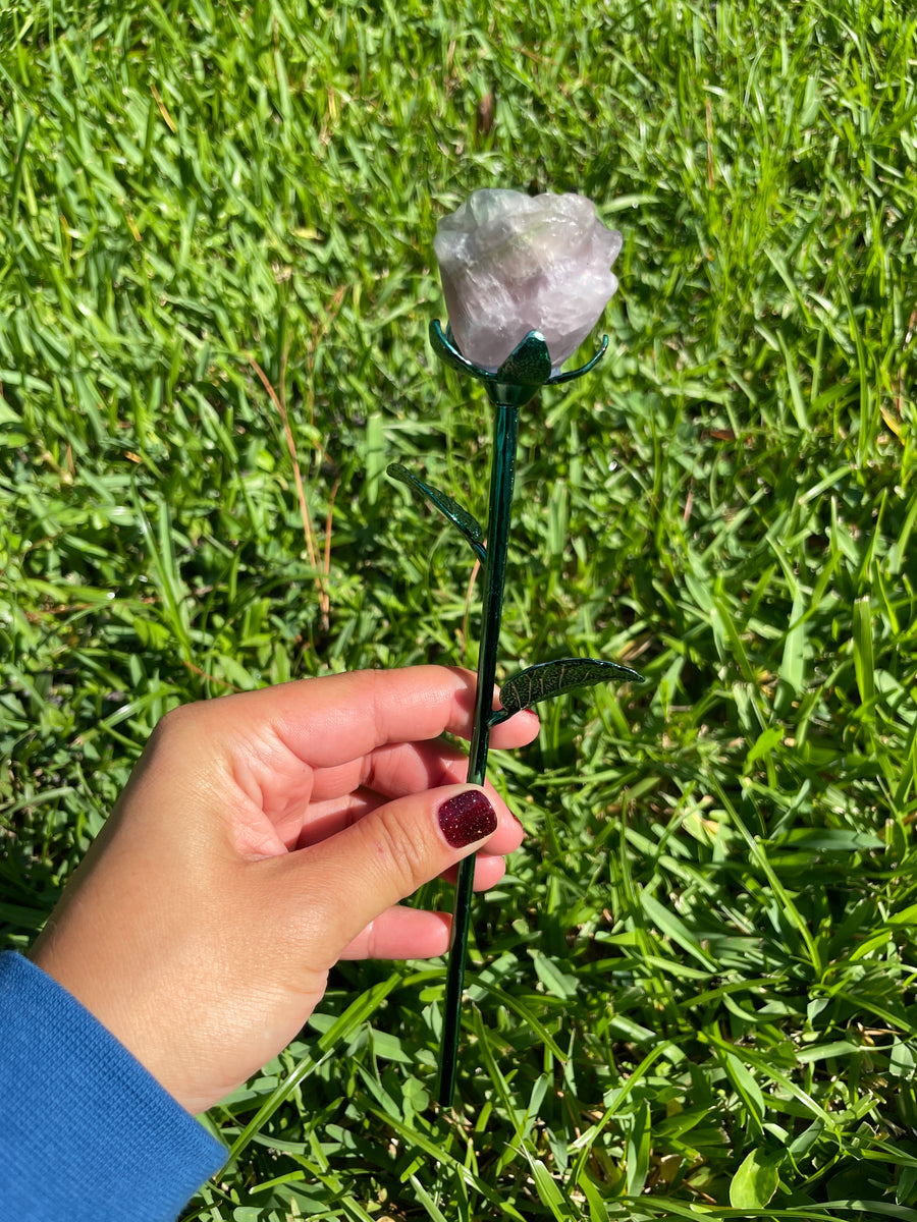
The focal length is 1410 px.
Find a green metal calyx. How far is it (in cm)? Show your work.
Pixel: (513, 368)
Opposite edges: (436, 354), (593, 368)
Apparent size = √((593 - 436)² + (368 - 354)²) = 158 px
Actual size ≈ 3.8 cm
Distance from the camera = focal length · actual size / apparent size = 1410 · 3.8 / 158 = 33.9 cm
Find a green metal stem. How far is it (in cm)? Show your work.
Pixel: (483, 721)
Opposite edges: (444, 1102), (507, 408)
Apparent size = √((507 - 444)² + (1102 - 408)²) = 697 px
Actual size ≈ 19.0 cm
Distance from the camera = focal length · actual size / apparent size = 1410 · 19.0 / 697 = 38.4 cm
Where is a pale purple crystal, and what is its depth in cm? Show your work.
Pixel: (524, 271)
Opposite edges: (447, 300), (618, 237)
Apparent size = √((618 - 447)² + (300 - 237)²) = 182 px
Actual size ≈ 4.4 cm
Distance from the camera = focal length · actual size / apparent size = 1410 · 4.4 / 182 = 34.1 cm
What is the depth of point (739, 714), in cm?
51.8
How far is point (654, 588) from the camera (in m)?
0.554
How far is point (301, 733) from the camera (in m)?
0.430
